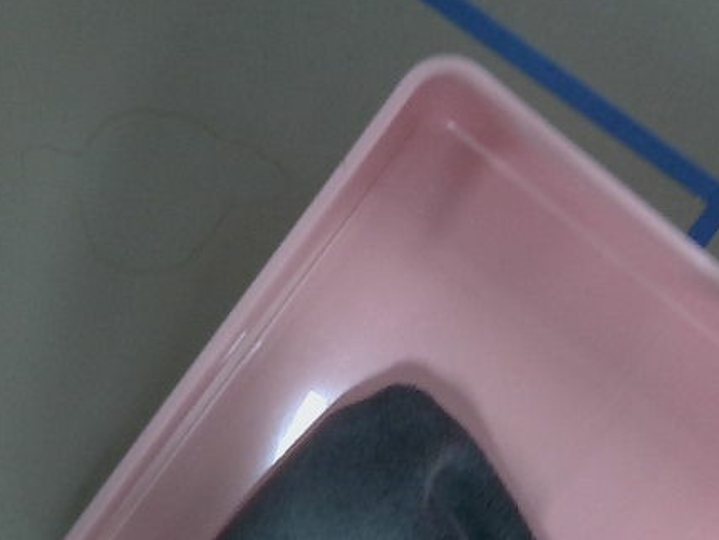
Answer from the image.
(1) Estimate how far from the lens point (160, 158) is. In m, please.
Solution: Roughly 0.326 meters
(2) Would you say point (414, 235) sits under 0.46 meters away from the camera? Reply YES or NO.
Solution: YES
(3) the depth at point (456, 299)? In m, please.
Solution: Roughly 0.326 meters
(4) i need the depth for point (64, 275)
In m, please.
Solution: Roughly 0.336 meters
